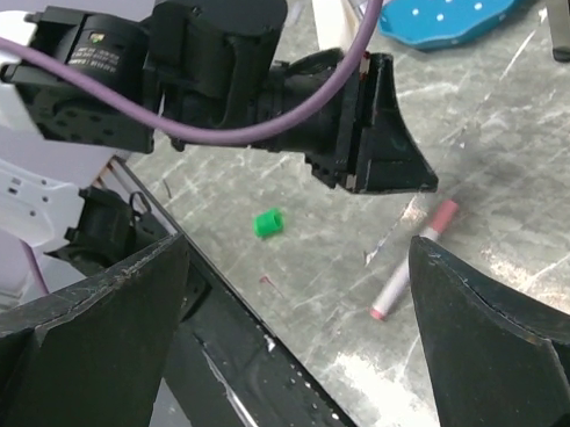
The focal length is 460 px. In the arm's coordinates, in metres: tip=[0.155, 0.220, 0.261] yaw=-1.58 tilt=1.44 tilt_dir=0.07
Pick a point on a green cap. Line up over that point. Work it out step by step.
Green cap: at (268, 223)
Spot straight below the gripper: (499, 368)
Error right in the picture ≈ -0.211 m
Error up in the picture ≈ 0.171 m
Picture right, in the arm's axes = (cos(yaw), sin(yaw)) = (cos(-1.58), sin(-1.58)) = (-0.009, -1.000)
Picture up, in the arm's axes = (-sin(yaw), cos(yaw)) = (1.000, -0.009)
Move = error right × picture right + error up × picture up = -0.211 × (-0.009, -1.000) + 0.171 × (1.000, -0.009) = (0.173, 0.209) m
Goal = tip + move = (0.155, 0.220) + (0.173, 0.209) = (0.328, 0.429) m
Distance to move = √(0.173² + 0.209²) = 0.271 m
Lined up before the move (within 0.02 m)? 0.271 ≥ 0.02, so no
